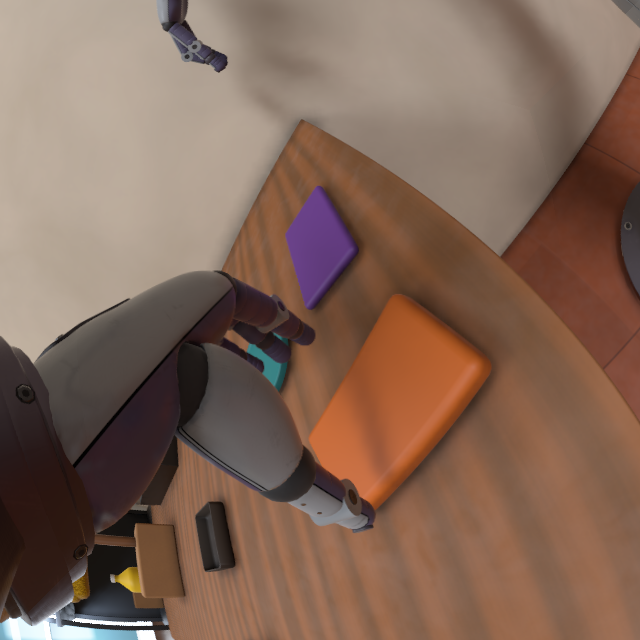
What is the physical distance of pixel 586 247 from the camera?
0.717 metres

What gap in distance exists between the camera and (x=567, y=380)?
12.1cm

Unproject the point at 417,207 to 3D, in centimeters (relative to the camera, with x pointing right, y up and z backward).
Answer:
(8.1, 9.4, -23.8)

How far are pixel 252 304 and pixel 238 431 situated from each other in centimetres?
8.2

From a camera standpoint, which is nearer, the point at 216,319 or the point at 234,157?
the point at 216,319

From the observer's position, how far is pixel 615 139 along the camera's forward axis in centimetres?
59.6

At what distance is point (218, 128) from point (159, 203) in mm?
202

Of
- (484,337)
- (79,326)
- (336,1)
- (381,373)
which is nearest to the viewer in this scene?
(79,326)

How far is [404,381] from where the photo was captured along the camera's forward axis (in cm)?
18.5

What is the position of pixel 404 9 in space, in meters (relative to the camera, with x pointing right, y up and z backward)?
(0.174, 0.639, -0.391)

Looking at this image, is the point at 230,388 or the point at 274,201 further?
the point at 274,201

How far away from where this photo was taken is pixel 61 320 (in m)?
0.663

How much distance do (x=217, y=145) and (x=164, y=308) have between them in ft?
1.926

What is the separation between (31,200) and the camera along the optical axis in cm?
43.6

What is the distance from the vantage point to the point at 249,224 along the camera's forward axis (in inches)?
24.57

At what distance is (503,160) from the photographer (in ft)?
2.339

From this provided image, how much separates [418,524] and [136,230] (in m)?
0.720

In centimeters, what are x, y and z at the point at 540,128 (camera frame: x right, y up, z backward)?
(67.4, 58.5, -65.0)

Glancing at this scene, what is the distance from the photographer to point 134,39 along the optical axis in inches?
12.58

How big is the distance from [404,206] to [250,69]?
0.461 meters

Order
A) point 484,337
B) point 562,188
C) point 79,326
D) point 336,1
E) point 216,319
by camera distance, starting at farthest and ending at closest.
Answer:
point 562,188 → point 336,1 → point 484,337 → point 216,319 → point 79,326

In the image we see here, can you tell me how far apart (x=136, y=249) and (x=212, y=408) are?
701mm

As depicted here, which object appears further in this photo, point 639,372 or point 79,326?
point 639,372
